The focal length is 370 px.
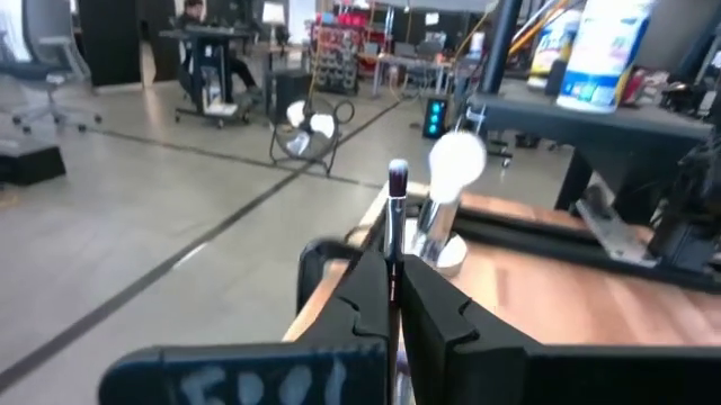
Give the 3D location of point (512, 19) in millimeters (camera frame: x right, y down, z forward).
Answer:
(304, -382, 742)

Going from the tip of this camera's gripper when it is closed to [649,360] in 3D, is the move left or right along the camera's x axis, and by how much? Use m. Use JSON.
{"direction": "right", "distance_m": 0.019}

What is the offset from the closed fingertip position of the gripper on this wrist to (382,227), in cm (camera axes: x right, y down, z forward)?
(1.3, 0.9, 34.9)

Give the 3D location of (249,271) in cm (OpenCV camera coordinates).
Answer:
(-54.3, 31.4, 173.3)

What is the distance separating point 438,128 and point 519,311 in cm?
391.5

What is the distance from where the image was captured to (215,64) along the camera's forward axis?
366.0cm

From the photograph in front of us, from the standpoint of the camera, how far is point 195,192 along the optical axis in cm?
241.2

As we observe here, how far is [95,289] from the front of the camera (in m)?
1.536

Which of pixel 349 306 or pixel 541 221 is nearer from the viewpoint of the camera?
pixel 349 306

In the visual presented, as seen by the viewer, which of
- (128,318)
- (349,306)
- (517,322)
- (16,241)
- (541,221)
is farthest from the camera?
(16,241)

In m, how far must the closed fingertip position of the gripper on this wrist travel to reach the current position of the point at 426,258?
0.308

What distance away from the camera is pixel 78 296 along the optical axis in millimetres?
1489

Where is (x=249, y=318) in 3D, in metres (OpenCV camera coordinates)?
(-0.460, 0.457, 1.466)

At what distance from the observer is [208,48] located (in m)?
3.608

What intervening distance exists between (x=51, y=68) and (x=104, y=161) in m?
1.323

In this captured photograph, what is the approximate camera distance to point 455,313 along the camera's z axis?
6.9 centimetres

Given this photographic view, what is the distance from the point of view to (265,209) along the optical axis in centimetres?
229.1

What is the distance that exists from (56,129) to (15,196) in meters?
1.413

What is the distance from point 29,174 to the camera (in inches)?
92.24

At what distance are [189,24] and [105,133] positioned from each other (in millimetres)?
1301

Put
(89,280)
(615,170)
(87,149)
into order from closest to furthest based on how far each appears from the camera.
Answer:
(615,170), (89,280), (87,149)

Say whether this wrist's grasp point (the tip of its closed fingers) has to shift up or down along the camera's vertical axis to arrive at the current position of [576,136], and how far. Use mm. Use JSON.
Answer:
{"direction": "up", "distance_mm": 153}

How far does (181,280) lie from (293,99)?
2455 millimetres

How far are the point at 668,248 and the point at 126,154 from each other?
3387 mm

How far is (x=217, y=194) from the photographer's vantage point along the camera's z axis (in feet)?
7.954

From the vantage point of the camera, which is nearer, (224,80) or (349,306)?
(349,306)

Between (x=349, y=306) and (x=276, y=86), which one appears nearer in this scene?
(x=349, y=306)
